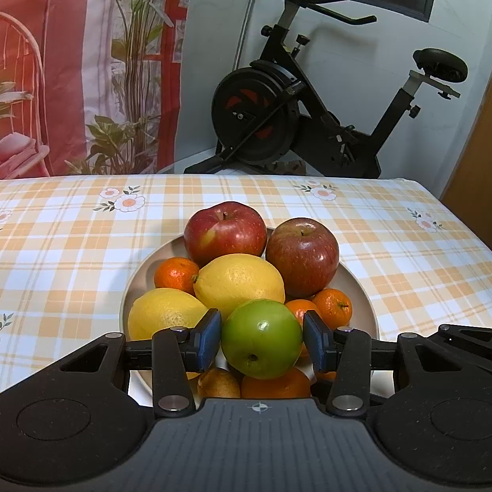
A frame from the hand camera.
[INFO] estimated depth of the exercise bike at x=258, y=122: 1.234 m
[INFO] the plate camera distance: 0.220 m
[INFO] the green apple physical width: 0.042 m
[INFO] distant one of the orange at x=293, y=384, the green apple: The orange
